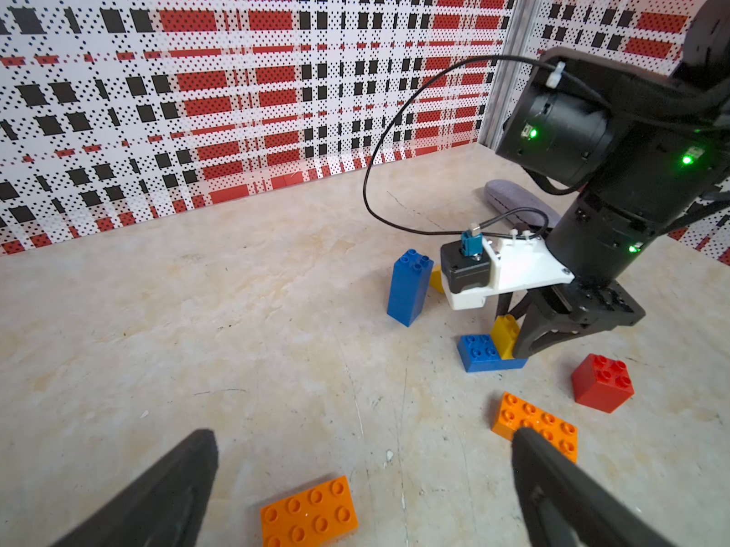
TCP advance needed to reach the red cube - 6 inches.
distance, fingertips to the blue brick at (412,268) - 9 inches.
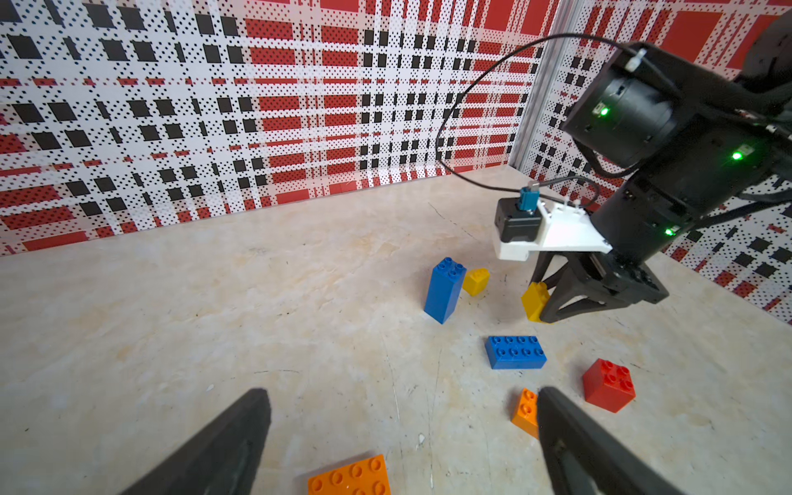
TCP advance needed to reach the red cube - 5 inches.
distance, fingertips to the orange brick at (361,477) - 7 inches.
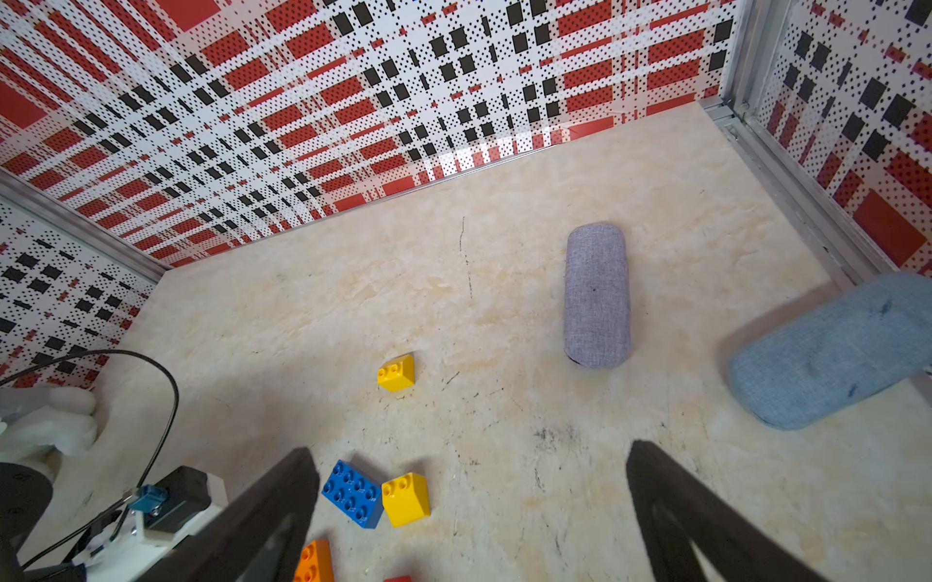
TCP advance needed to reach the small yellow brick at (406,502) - 5 inches.
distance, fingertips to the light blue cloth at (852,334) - 12 inches.
